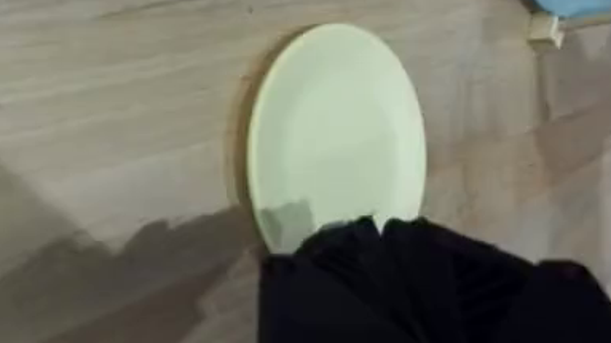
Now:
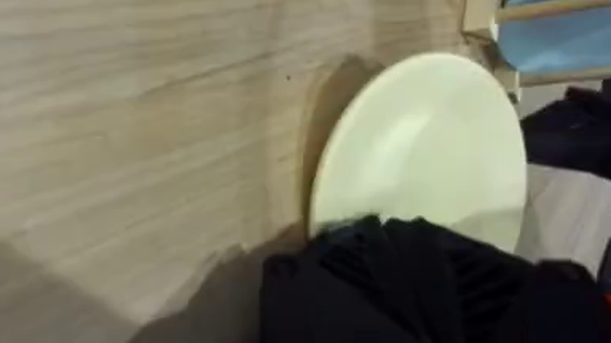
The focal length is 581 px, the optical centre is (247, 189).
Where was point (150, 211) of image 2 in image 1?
[107, 105]
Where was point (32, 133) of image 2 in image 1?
[5, 38]
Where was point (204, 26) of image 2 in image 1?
out of view
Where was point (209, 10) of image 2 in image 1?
out of view
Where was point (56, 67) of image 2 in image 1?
out of view
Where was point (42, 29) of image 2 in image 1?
out of view
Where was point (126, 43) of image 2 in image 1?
out of view
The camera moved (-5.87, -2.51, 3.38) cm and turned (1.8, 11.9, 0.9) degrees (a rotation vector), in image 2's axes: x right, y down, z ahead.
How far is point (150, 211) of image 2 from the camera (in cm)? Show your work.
In image 1: (107, 105)
Lens distortion: small
Corrected for the turn = (107, 105) rotated by (-1.8, -11.9, -0.9) degrees = (-30, 121)
Disparity in x = -30 − 150 = -180 px
Pixels from centre = -30 − 247 = -277 px
Depth = (focal length × move right − pixels from centre × move ahead) ÷ disparity = (581 × (-5.87) − (-277) × 3.38) ÷ (-180) = (-3410.47 − (-936.26)) ÷ (-180) = -2474.21 ÷ (-180) = 13.7 cm
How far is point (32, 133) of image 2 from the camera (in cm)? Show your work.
In image 1: (5, 38)
Lens distortion: small
Corrected for the turn = (5, 38) rotated by (-1.8, -11.9, -0.9) degrees = (-152, 46)
Disparity in x = -152 − 32 = -184 px
Pixels from centre = -152 − 247 = -399 px
Depth = (focal length × move right − pixels from centre × move ahead) ÷ disparity = (581 × (-5.87) − (-399) × 3.38) ÷ (-184) = (-3410.47 − (-1348.62)) ÷ (-184) = -2061.85 ÷ (-184) = 11.2 cm
